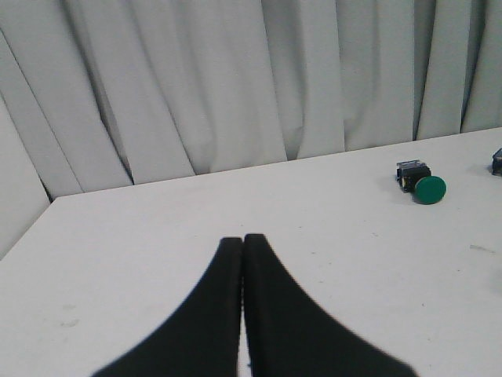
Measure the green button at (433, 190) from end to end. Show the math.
Real size ≈ 3.7 cm
Opposite edges: (415, 190), (445, 190)
Apparent size = 445 − 415 = 30 px
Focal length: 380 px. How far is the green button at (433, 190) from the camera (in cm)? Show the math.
Distance from the camera = focal length × real size / apparent size = 380 × 3.7 / 30 = 46.9 cm
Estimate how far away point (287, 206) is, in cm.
60.0
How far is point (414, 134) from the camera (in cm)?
67.7
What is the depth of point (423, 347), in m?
0.34
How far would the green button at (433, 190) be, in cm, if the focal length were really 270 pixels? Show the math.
Distance from the camera = focal length × real size / apparent size = 270 × 3.7 / 30 = 33.3 cm
